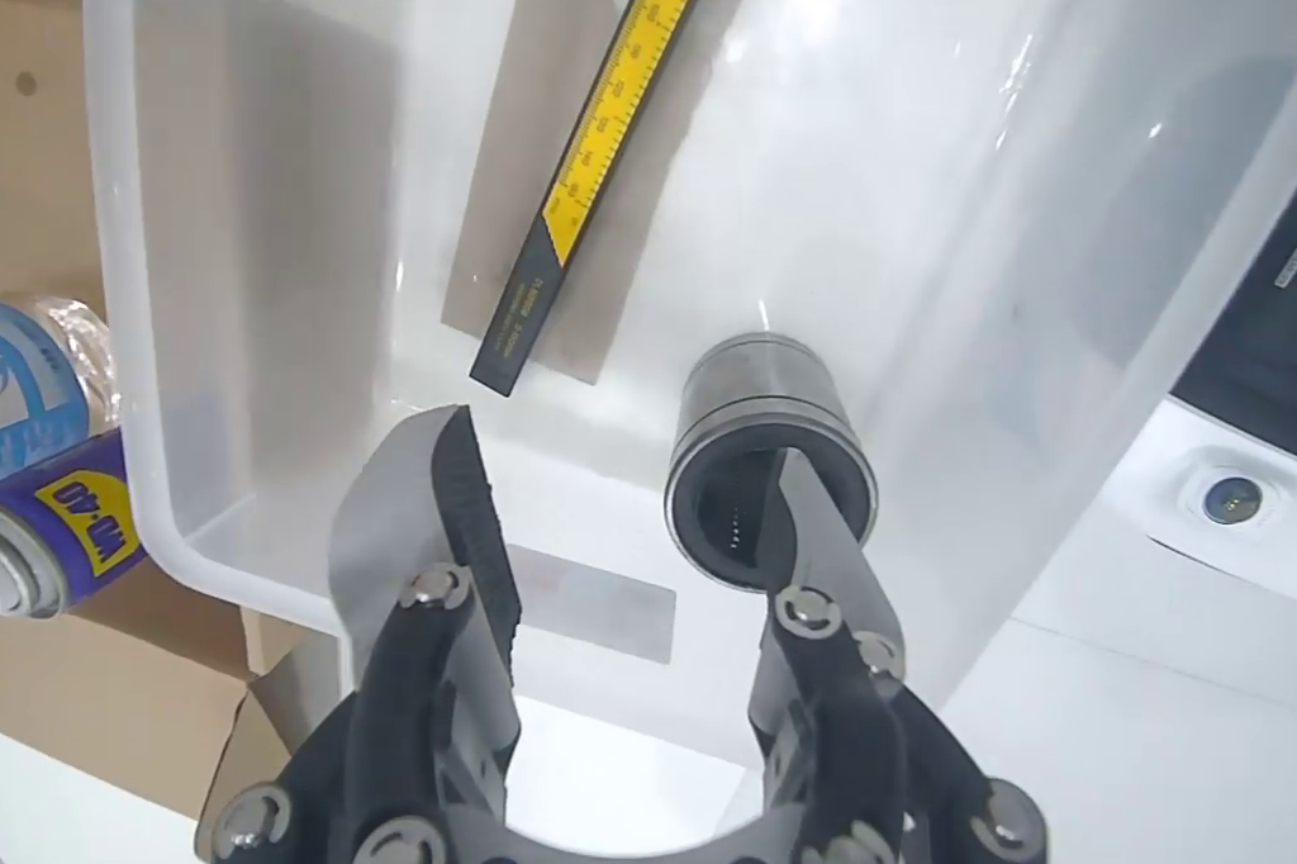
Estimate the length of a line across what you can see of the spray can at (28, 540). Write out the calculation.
True size ~ 4.3 cm
Edge pixels: (1, 480), (63, 614)
Size in pixels = sqrt((63 - 1)**2 + (614 - 480)**2) = 148 px
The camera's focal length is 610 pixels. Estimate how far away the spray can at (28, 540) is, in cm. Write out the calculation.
Distance from the camera = focal length * true size / size in pixels = 610 * 4.3 / 148 = 17.7 cm
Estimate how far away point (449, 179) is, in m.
0.19
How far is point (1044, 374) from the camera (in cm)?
12.9
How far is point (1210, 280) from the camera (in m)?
0.09
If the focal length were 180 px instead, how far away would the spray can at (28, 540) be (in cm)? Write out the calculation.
Distance from the camera = focal length * true size / size in pixels = 180 * 4.3 / 148 = 5.2 cm
